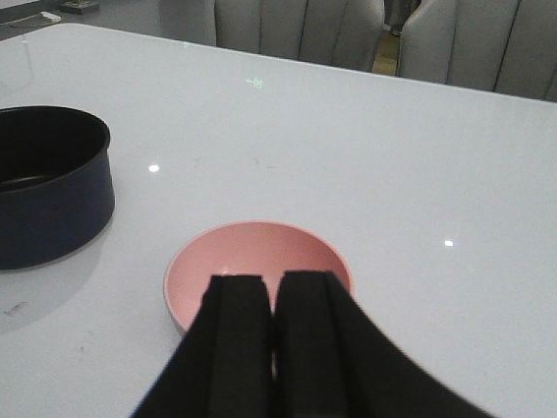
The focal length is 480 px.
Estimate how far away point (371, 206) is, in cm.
52.7
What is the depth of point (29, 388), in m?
0.332
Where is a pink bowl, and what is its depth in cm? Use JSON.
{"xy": [262, 248], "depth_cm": 40.3}
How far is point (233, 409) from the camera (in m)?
0.072
